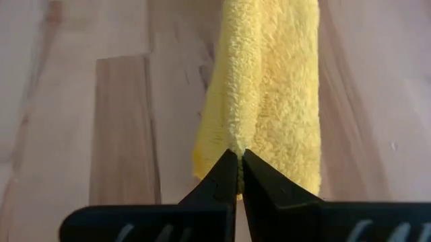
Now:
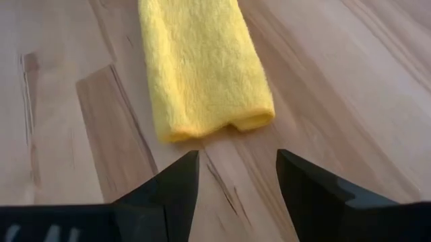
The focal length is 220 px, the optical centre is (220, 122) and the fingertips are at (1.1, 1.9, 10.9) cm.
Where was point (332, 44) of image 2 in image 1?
[404, 137]
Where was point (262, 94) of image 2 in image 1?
[313, 177]
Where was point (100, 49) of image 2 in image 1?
[138, 31]
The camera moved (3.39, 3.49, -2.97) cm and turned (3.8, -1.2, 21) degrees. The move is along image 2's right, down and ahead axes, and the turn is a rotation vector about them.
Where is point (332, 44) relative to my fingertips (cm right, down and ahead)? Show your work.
In image 1: (404, 137)
Lens distortion: small
With the camera's turn undone = (404, 137) rotated by (-3.8, 1.2, -21) degrees = (407, 83)
Parallax in x = 407 − 332 = 75 px
Pixels from centre = 407 − 220 = 187 px
Depth = (focal length × move right − pixels from centre × move ahead) ÷ parallax = (220 × 3.39 − 187 × (-2.97)) ÷ 75 = (745.8 − (-555.39)) ÷ 75 = 1301.19 ÷ 75 = 17.3 cm
Right of the camera = (x − centre x) × depth ÷ focal length = (332 − 220) × 17.3 ÷ 220 = 8.8 cm
Down from the camera = (y − centre y) × depth ÷ focal length = (44 − 122) × 17.3 ÷ 220 = -6.1 cm
Offset = (right, down, depth) − fingertips = (8.8, -6.1, 17.3) − (1.1, 1.9, 10.9) = (7.7, -8.0, 6.4) cm
Is that point where the fingertips would close? no
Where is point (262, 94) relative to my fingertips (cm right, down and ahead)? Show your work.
In image 1: (313, 177)
Lens distortion: small
With the camera's turn undone = (313, 177) rotated by (-3.8, 1.2, -21) degrees = (336, 154)
Parallax in x = 336 − 262 = 74 px
Pixels from centre = 336 − 220 = 116 px
Depth = (focal length × move right − pixels from centre × move ahead) ÷ parallax = (220 × 3.39 − 116 × (-2.97)) ÷ 74 = (745.8 − (-344.52)) ÷ 74 = 1090.32 ÷ 74 = 14.7 cm
Right of the camera = (x − centre x) × depth ÷ focal length = (262 − 220) × 14.7 ÷ 220 = 2.8 cm
Down from the camera = (y − centre y) × depth ÷ focal length = (94 − 122) × 14.7 ÷ 220 = -1.9 cm
Offset = (right, down, depth) − fingertips = (2.8, -1.9, 14.7) − (1.1, 1.9, 10.9) = (1.7, -3.8, 3.8) cm
Is that point where the fingertips would close? no
